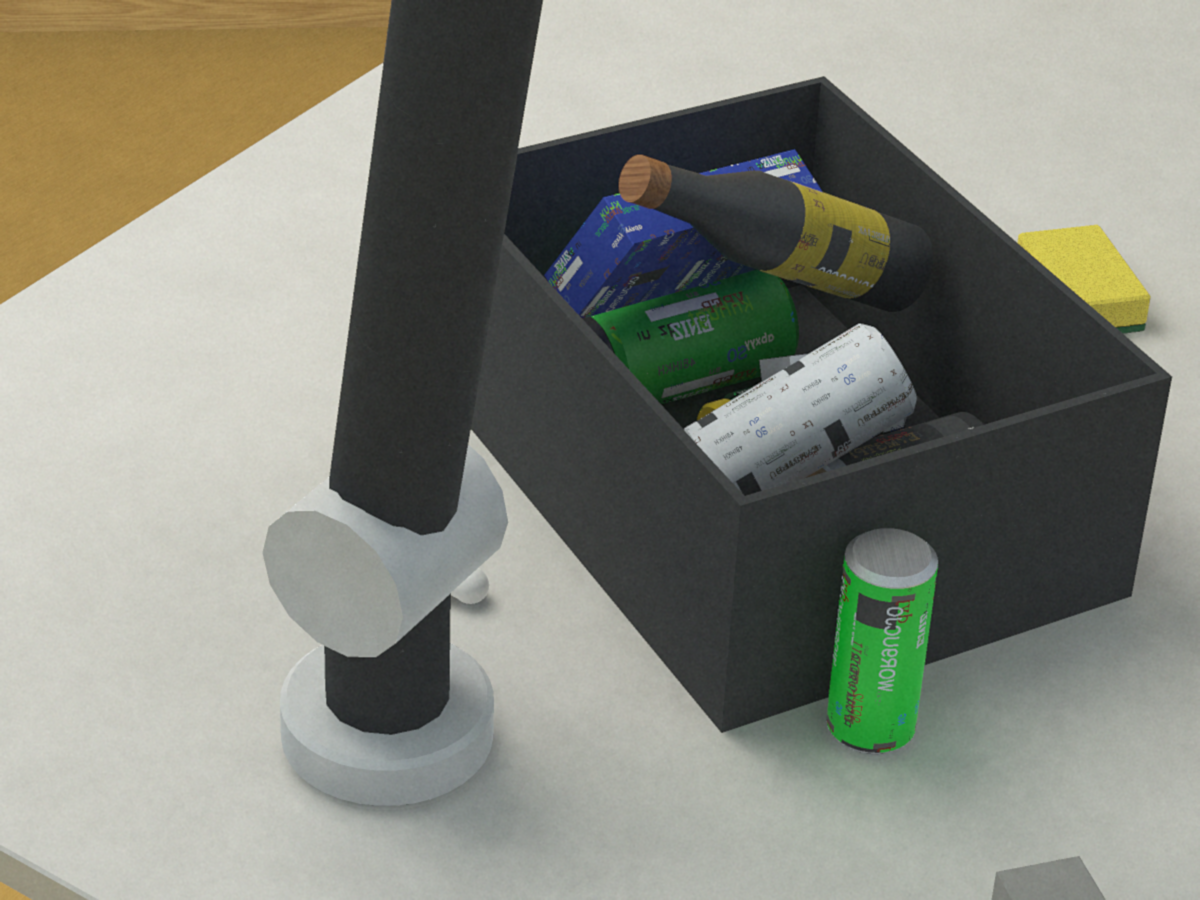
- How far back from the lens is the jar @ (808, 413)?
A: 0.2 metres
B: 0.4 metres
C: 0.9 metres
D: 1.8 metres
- D: 1.8 metres
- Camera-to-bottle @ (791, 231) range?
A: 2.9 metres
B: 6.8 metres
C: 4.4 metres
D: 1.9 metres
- D: 1.9 metres
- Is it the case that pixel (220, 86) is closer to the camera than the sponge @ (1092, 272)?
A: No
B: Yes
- A: No
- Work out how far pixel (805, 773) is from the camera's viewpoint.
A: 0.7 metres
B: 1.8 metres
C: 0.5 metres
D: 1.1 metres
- B: 1.8 metres
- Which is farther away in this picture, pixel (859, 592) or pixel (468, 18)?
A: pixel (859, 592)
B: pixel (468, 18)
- A: pixel (859, 592)
